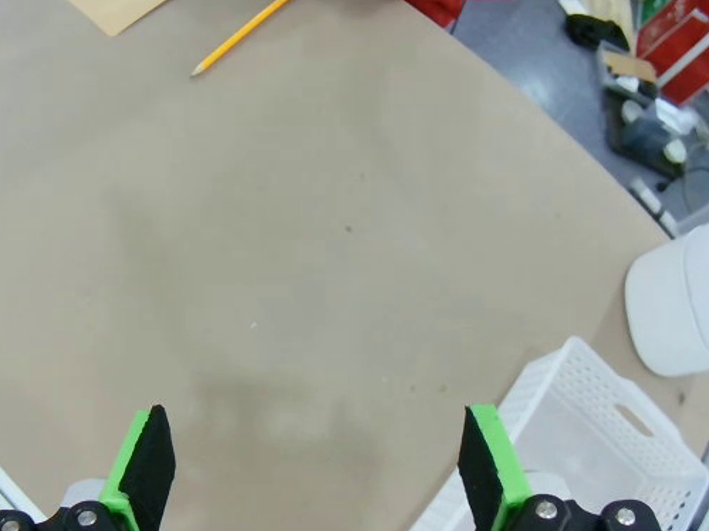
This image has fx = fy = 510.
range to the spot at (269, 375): 38.6 cm.
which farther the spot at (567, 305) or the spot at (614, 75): The spot at (614, 75).
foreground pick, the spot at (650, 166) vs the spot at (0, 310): The spot at (0, 310).
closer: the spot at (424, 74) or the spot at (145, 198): The spot at (145, 198).
